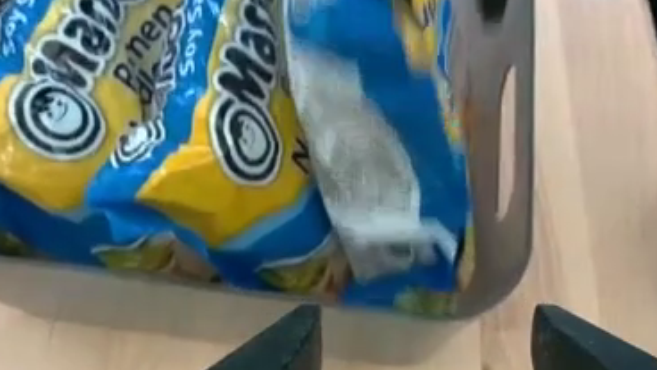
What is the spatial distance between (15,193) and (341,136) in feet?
0.27

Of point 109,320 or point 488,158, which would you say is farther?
point 488,158

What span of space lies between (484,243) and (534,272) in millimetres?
23

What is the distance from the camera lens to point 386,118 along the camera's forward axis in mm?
125

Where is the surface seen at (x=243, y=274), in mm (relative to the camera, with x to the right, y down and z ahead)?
(-22, 24, 155)

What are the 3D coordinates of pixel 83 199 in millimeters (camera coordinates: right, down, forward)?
(-61, 4, 148)

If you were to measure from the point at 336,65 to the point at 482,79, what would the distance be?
16.4 centimetres

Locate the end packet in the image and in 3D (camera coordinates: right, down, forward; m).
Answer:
(365, 149), at (0.008, -0.008, 0.128)

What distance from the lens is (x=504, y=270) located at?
223mm

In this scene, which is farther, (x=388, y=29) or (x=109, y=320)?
(x=109, y=320)

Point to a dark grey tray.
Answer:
[502,238]

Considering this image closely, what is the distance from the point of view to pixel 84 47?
162 mm

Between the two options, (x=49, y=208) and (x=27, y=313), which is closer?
(x=49, y=208)

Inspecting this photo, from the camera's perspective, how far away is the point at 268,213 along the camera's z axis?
0.14 m

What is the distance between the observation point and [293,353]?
82 millimetres

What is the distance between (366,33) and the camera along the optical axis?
0.12 m

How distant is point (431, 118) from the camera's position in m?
0.12

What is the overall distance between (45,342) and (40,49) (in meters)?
0.12

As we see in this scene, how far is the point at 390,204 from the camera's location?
13.2 cm
